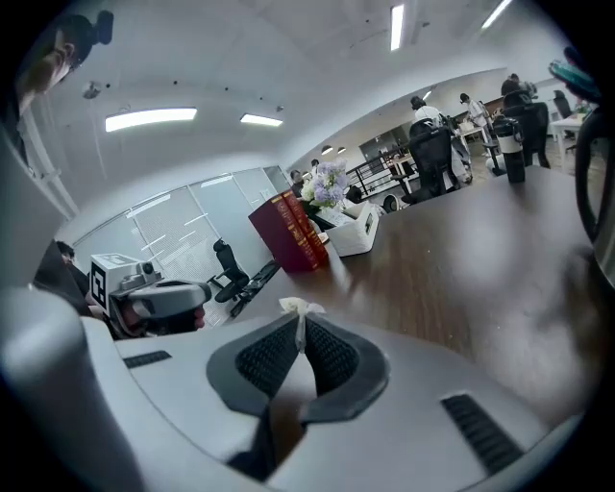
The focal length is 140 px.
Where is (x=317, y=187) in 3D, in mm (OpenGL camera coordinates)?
(39, 172, -437)

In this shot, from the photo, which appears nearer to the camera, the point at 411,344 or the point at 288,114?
the point at 411,344

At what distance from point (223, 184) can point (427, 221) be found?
353.5 centimetres

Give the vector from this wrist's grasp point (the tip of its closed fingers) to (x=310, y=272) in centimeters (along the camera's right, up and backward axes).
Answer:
(2.6, -5.0, -38.5)

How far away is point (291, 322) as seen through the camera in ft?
0.314

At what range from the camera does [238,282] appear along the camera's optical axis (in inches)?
82.85

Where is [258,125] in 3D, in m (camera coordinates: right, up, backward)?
(-1.288, 3.205, -3.223)

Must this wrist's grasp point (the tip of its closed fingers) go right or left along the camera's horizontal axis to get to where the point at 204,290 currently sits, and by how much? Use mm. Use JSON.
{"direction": "left", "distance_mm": 114}

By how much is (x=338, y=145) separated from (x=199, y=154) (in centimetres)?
401.8

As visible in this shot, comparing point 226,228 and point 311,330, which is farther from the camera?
point 226,228

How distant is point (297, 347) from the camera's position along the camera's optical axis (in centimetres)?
9.8

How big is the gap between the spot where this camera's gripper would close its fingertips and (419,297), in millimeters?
224

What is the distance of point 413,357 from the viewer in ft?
0.142

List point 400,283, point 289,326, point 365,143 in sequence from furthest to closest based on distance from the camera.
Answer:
1. point 365,143
2. point 400,283
3. point 289,326

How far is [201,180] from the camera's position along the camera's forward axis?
2.442 meters

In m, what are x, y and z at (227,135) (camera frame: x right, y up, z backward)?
(-1.960, 2.710, -2.893)

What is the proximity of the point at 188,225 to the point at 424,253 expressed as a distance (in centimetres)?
301.3

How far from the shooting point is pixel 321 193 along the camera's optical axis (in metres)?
0.419

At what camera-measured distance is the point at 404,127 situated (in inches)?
122.70

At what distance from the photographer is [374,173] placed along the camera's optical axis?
4045mm

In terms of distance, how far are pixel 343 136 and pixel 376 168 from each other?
1.451 meters

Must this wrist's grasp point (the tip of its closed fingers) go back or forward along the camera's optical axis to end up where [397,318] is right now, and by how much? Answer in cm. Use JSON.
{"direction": "forward", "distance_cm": 8.7}

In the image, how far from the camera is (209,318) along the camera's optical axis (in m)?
1.998

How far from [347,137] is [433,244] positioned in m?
5.088

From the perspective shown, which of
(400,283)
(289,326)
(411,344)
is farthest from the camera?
(400,283)

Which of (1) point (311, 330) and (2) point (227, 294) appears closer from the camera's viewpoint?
(1) point (311, 330)

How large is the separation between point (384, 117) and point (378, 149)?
100.0cm
